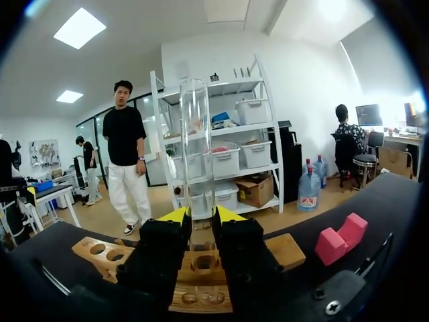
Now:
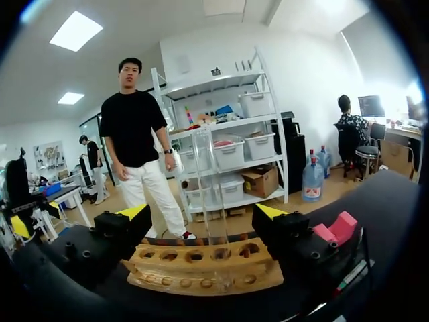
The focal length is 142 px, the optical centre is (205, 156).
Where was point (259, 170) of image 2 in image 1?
[254, 179]
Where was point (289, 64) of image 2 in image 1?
[288, 73]
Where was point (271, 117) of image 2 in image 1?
[267, 124]
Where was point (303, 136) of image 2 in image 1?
[300, 145]
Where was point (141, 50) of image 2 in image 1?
[142, 52]
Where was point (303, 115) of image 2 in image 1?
[301, 124]
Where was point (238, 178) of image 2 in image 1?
[233, 186]
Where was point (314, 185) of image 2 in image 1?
[310, 194]
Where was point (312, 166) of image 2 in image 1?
[308, 175]
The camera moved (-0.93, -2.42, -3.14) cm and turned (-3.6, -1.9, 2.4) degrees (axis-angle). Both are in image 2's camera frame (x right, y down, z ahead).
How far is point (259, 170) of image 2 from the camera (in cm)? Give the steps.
Match in image 1: (254, 179)
Lens distortion: small
Corrected for the turn = (254, 179) rotated by (3.6, 1.9, -2.4) degrees = (260, 168)
Shift in y = 168 - 170 = -2 px, too small to triangulate
Depth: about 147.7 cm
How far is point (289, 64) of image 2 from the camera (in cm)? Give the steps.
Match in image 1: (288, 73)
Lens distortion: too large to triangulate
Depth: about 146.3 cm
